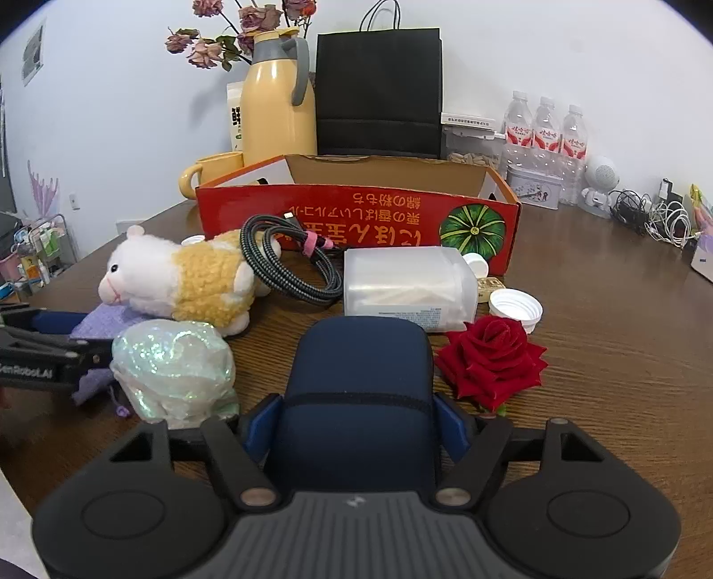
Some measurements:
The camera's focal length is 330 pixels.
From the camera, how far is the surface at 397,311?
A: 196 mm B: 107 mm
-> A
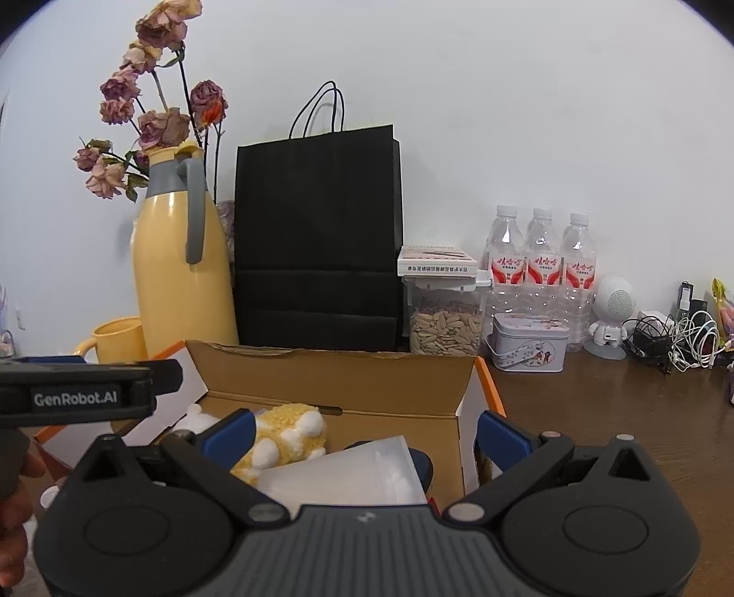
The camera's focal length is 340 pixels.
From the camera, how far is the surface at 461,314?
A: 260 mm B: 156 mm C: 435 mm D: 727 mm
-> C
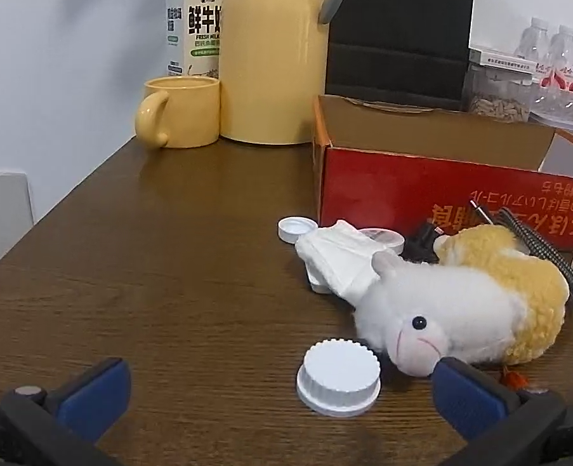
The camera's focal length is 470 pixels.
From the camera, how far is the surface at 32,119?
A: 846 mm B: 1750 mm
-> A
